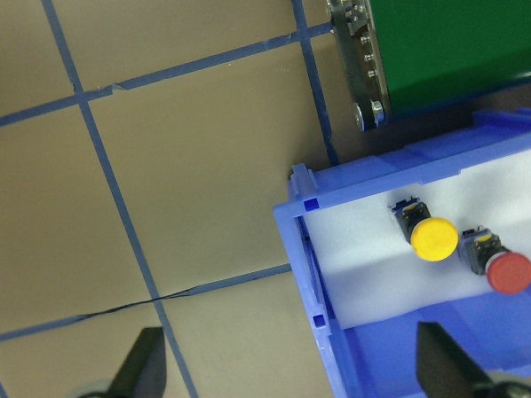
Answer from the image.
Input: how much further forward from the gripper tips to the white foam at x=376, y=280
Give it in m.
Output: 0.272 meters
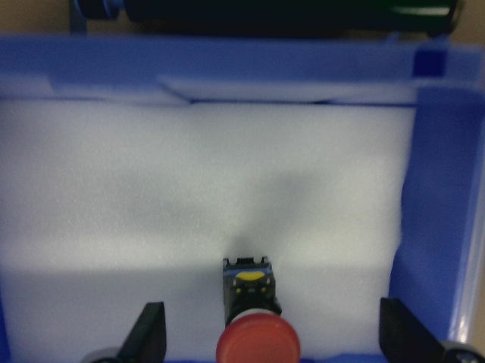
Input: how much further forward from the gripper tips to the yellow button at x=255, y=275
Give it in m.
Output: 0.037 meters
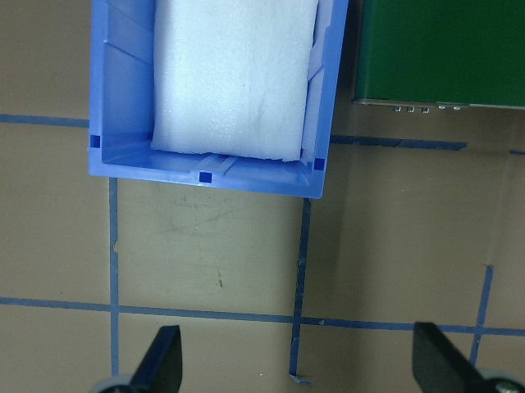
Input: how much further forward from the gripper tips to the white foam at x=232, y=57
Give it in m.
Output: 0.264 meters
